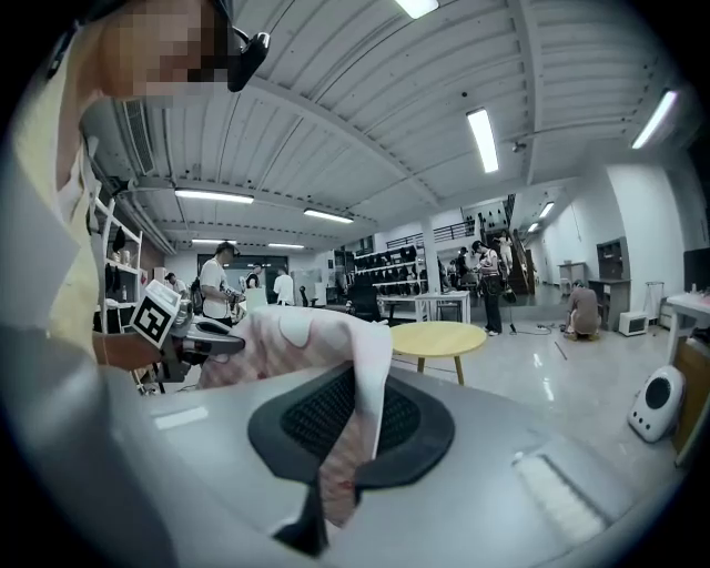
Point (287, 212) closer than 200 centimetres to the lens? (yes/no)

No.

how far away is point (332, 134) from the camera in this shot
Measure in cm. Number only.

162.3

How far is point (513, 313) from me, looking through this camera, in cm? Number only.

257.9

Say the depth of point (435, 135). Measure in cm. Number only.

162.6

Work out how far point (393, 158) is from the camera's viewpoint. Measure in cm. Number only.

203.3

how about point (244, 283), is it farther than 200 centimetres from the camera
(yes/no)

Yes.

